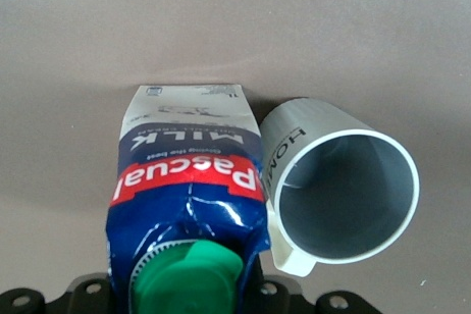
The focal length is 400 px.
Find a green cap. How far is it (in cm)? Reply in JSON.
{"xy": [187, 298], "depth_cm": 11.0}
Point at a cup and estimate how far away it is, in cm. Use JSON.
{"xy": [345, 196], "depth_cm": 27.8}
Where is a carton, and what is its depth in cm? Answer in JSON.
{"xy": [181, 170], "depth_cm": 12.7}
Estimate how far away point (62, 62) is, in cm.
28.1
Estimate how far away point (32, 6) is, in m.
0.27
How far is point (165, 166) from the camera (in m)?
0.13
